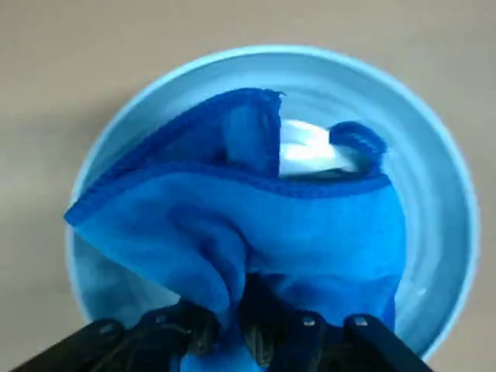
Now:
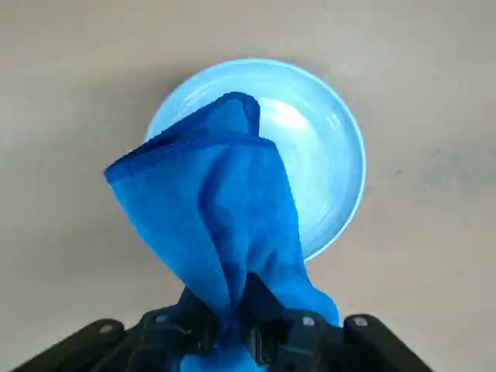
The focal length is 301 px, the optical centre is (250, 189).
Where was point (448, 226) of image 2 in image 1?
out of view
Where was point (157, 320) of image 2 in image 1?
on the gripper
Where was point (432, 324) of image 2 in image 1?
out of view
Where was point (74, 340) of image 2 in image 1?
on the gripper
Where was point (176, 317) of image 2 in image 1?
on the gripper
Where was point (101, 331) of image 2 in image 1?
on the gripper
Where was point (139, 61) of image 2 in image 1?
[66, 67]
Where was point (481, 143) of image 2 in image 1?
out of view
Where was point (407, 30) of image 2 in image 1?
out of view
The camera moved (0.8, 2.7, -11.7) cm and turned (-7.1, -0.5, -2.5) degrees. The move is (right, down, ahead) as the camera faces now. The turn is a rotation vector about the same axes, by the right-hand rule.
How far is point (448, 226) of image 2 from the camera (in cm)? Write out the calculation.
Match in image 1: out of view, so can't triangulate
Estimated depth ≈ 30.8 cm
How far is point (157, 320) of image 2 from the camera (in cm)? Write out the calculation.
Match in image 1: it moves with the camera, so can't triangulate
Estimated depth ≈ 10.3 cm
